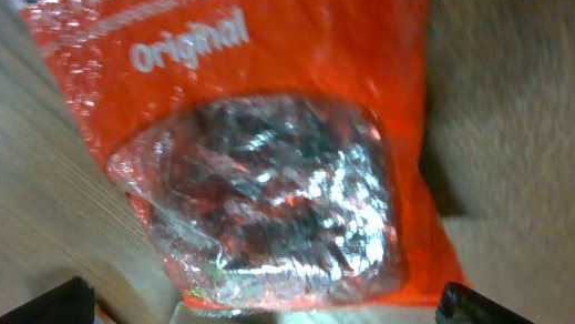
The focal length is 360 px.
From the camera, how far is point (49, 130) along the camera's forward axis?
0.140 meters

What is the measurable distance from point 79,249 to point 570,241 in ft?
0.679

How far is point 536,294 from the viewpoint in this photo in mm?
144

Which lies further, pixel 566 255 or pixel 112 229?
pixel 112 229

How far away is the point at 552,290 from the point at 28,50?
0.216 m

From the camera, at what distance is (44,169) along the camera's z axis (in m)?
0.150

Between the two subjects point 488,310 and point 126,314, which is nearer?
point 488,310

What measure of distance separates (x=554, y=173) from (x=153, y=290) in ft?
0.574

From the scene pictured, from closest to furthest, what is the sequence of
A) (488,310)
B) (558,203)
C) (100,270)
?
(488,310), (558,203), (100,270)

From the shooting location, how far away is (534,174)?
4.79 inches

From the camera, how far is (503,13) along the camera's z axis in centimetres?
10.2

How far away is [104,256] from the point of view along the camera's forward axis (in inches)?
6.72

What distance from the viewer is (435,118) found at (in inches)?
4.62

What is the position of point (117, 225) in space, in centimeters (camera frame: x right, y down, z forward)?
(-7.8, 2.9, 15.9)

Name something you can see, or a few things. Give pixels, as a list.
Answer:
- bag [267,180]

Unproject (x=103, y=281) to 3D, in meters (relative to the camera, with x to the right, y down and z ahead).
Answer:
(-0.096, 0.062, 0.179)

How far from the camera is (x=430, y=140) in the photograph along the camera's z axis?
121mm

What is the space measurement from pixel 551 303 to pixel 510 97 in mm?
89
